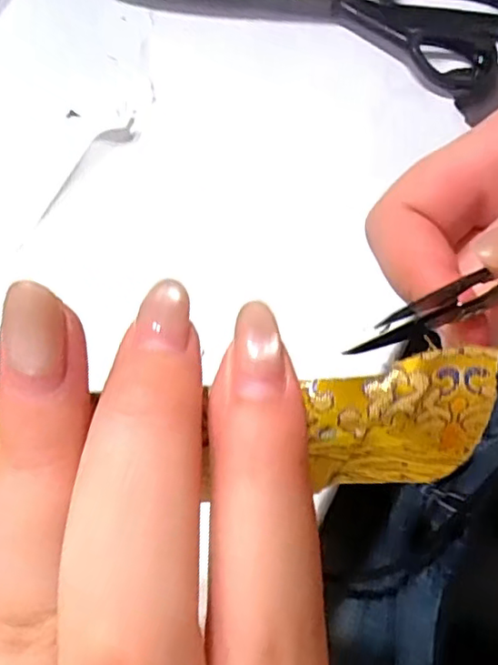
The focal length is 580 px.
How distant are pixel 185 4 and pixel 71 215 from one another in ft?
0.48

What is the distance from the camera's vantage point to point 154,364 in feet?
0.32

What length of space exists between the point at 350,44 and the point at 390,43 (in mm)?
25

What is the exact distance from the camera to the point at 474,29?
1.127ft

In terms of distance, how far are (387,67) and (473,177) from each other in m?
0.23

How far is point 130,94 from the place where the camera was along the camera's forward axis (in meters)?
0.34

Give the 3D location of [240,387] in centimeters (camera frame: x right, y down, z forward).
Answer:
(-0.1, 0.9, 10.0)

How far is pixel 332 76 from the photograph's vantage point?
0.36m

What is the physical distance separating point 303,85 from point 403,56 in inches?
2.50

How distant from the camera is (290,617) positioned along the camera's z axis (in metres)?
0.09

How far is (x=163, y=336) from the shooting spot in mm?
103

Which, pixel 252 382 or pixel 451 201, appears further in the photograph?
pixel 451 201

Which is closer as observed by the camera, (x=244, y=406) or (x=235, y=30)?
(x=244, y=406)

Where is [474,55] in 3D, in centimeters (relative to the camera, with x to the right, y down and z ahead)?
(13.6, -16.6, 34.2)

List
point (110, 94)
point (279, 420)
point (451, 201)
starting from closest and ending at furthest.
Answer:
1. point (279, 420)
2. point (451, 201)
3. point (110, 94)

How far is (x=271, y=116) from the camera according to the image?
0.38m

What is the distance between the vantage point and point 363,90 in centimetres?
36.0

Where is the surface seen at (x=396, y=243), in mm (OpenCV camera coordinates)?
(41, -24, 159)

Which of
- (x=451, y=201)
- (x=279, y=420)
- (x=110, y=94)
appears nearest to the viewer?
(x=279, y=420)

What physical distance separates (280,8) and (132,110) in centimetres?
11.3

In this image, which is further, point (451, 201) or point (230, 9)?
point (230, 9)

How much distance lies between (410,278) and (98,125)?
0.24 meters

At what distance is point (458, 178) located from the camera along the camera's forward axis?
0.16m
